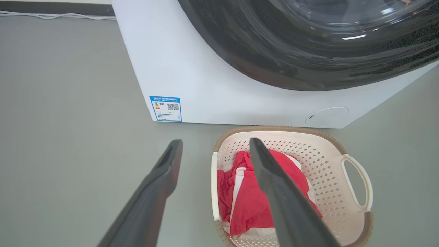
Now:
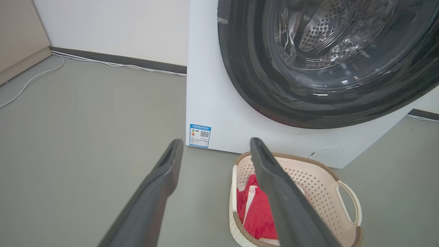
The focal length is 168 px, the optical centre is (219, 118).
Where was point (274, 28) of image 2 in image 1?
out of view
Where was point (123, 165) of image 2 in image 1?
[77, 156]
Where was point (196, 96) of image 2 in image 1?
[144, 57]
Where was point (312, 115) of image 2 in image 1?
[321, 73]
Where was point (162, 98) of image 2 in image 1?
[119, 59]
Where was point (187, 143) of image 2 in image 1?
[154, 119]
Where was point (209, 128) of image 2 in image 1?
[177, 99]
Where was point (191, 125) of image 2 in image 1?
[152, 98]
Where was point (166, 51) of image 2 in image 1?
out of view
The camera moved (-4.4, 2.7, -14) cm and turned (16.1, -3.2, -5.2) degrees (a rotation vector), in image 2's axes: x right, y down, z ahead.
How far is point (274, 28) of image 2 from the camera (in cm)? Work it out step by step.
Same point in image 1: out of view, so can't triangulate
Depth by eye ≈ 34.0 cm
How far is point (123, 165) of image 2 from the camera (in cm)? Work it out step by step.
Same point in image 1: (77, 156)
Lens distortion: too large to triangulate
Depth by eye ≈ 53.9 cm
